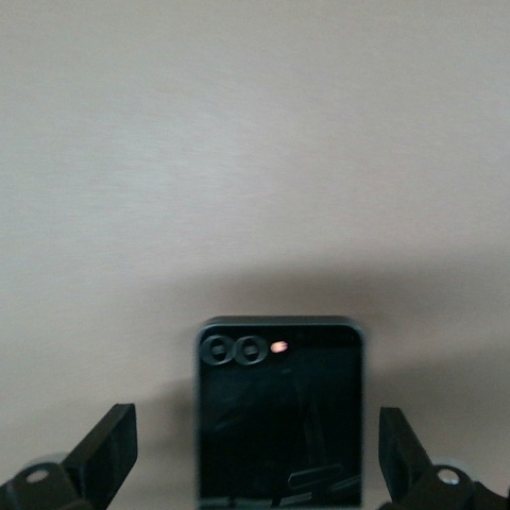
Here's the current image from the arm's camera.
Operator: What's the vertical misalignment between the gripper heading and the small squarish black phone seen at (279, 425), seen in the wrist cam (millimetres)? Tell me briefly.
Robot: Go 5 mm down.
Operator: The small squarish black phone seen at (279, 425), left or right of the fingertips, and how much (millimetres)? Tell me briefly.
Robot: About 8 mm right, I think.
